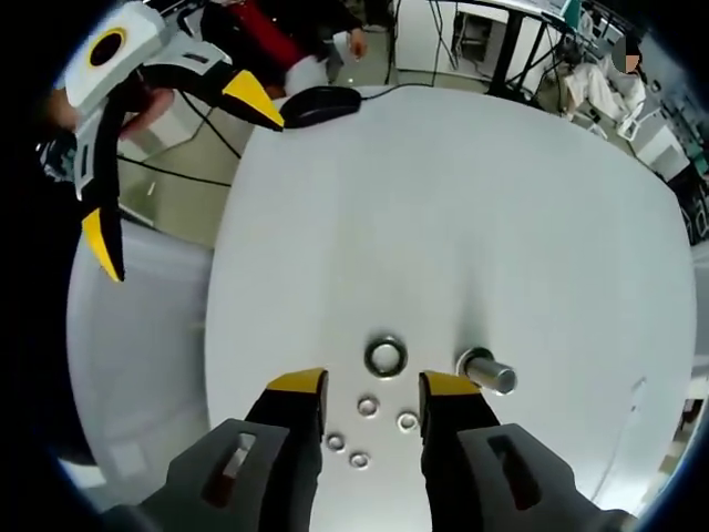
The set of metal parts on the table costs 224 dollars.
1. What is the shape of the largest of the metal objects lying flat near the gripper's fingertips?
A circular ring
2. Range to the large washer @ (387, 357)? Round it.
From the viewpoint of this photo, the large washer @ (387, 357) is 0.18 metres away.
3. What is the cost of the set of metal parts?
The set of metal parts costs 224 dollars.
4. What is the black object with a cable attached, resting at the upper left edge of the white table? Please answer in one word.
Mouse
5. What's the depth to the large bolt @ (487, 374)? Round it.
The range from the camera to the large bolt @ (487, 374) is 0.12 metres.
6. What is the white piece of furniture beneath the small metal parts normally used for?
It is normally used as a surface on which to place objects or carry out work.
